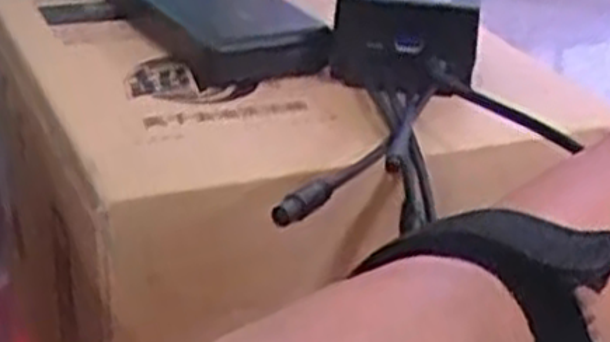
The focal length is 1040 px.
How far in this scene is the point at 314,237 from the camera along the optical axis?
45.9cm

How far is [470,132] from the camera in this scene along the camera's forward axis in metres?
0.496

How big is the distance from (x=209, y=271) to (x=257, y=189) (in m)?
0.041

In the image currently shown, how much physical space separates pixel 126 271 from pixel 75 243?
7.0 centimetres

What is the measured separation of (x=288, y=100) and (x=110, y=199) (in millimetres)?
126

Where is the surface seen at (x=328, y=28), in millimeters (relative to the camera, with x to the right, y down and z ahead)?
(12, -73, 538)

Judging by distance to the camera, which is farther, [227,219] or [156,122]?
[156,122]

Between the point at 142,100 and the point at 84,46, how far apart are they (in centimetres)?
9.5

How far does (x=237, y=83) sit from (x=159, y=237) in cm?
11.3

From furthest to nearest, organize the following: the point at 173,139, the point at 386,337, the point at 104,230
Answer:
the point at 173,139
the point at 104,230
the point at 386,337

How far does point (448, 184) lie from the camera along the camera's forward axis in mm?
495

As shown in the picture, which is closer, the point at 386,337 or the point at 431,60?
the point at 386,337

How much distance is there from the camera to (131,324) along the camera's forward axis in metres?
0.441

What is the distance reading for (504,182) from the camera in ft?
1.686

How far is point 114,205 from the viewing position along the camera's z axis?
42.1 cm

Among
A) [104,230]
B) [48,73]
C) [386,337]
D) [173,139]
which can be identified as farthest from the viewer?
[48,73]

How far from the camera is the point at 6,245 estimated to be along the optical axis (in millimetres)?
836

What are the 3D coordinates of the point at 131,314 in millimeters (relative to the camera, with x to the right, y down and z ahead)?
(-73, 60, 440)

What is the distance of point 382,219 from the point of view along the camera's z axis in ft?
1.540

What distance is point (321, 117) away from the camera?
0.503m

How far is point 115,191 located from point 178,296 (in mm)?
54

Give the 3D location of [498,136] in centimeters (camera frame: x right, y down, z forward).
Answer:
(9.2, -1.6, 48.9)

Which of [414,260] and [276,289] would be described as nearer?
[414,260]
